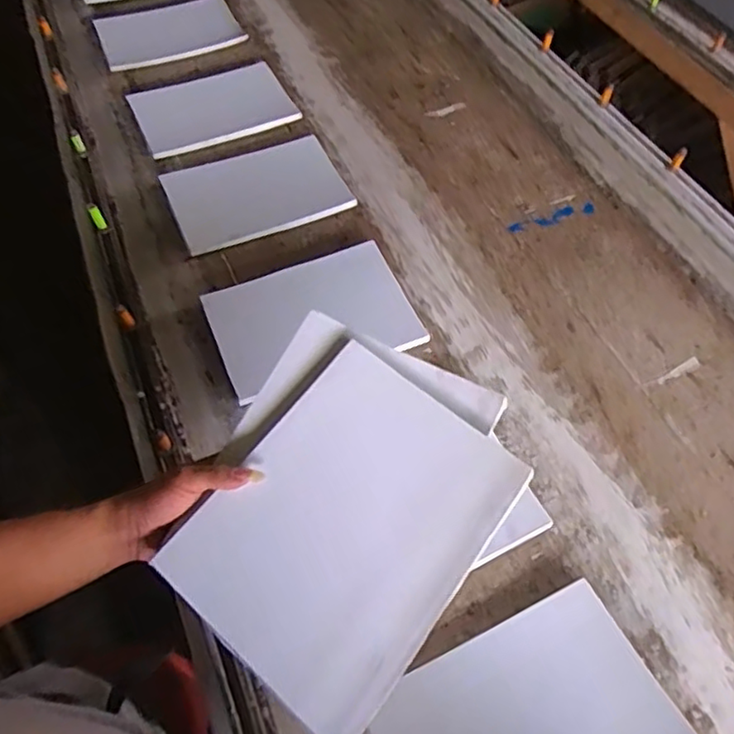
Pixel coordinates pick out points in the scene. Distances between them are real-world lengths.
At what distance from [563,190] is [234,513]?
0.73 metres

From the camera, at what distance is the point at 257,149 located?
100.1cm

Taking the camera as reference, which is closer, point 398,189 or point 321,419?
point 321,419

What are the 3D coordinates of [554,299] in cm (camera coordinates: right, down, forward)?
(27.0, -10.0, 88.5)

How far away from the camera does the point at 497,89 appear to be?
1084 millimetres

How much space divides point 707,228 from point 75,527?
94.0 cm

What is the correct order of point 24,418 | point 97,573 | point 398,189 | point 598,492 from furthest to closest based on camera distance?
1. point 24,418
2. point 398,189
3. point 598,492
4. point 97,573

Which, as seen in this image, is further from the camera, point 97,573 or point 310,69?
point 310,69

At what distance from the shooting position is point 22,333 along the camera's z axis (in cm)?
135.6

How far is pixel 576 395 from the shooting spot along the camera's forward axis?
81.8cm

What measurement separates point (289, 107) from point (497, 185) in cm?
38.4

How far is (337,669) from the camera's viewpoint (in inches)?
21.01

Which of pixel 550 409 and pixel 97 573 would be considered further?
pixel 550 409

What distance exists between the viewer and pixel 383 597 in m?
0.56

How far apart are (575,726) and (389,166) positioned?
777 mm

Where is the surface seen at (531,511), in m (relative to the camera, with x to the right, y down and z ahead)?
(0.184, 0.157, 0.714)

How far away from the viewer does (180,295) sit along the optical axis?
847 millimetres

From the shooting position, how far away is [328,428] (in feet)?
1.97

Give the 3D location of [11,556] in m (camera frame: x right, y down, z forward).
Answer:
(-0.270, 0.141, 0.501)

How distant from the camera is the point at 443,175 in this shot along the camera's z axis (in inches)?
38.99

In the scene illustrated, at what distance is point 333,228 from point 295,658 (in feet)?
1.94

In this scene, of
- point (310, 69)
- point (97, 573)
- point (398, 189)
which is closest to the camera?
point (97, 573)

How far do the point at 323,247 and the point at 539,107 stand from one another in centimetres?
53.7
